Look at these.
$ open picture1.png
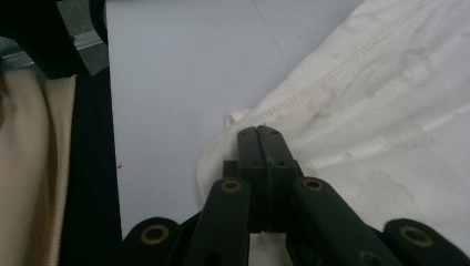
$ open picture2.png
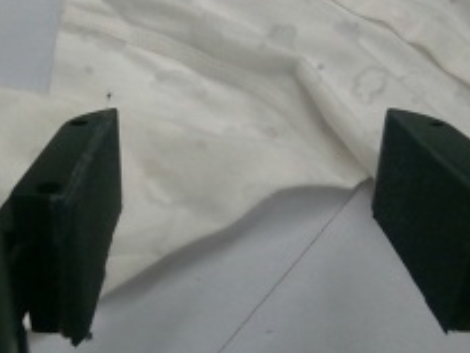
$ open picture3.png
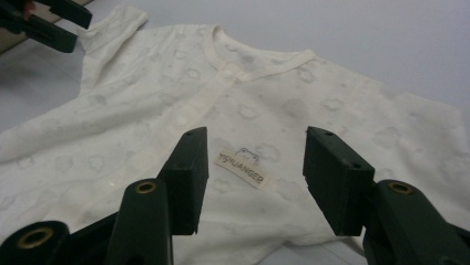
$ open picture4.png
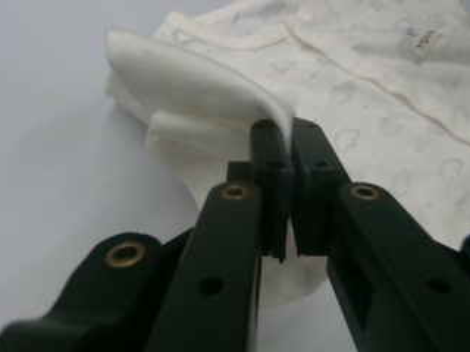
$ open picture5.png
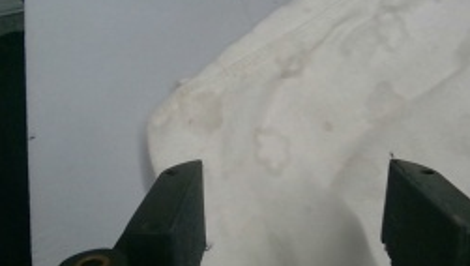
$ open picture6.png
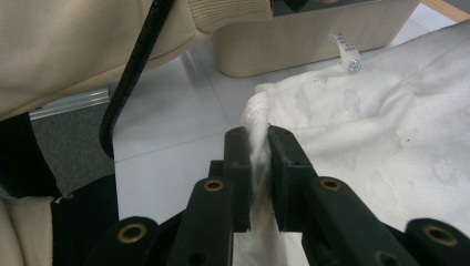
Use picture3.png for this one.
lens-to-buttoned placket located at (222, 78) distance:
229 millimetres.
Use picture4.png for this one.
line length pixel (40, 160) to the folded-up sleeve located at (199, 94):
104 millimetres.
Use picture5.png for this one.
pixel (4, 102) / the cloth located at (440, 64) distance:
271 millimetres.
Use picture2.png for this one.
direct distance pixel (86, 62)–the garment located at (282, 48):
84 millimetres.
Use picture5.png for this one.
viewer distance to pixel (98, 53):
201 millimetres.
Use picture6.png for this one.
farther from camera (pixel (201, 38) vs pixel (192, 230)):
Pixel (201, 38).
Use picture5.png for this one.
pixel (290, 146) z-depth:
165 millimetres.
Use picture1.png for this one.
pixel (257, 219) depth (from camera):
78 millimetres.
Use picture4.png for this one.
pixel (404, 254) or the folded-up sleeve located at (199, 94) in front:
Pixel (404, 254).
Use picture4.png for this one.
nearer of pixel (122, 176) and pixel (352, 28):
Pixel (122, 176).
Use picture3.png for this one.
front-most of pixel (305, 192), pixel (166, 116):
Pixel (305, 192).
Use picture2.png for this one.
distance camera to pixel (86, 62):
193 millimetres.
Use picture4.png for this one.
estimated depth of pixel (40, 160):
168 millimetres.
